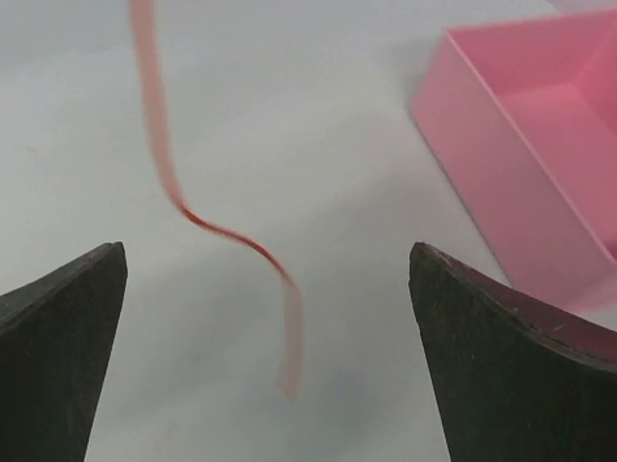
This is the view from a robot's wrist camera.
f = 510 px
Q1. Sideways move to line up with the pink box located at (548,116), please. Answer in cm.
A1. 20.8 right

Q2. Robot, how far forward along the approach axis is the pink box located at (548,116) from your fingertips in cm? Digits only.
A2. 20.2

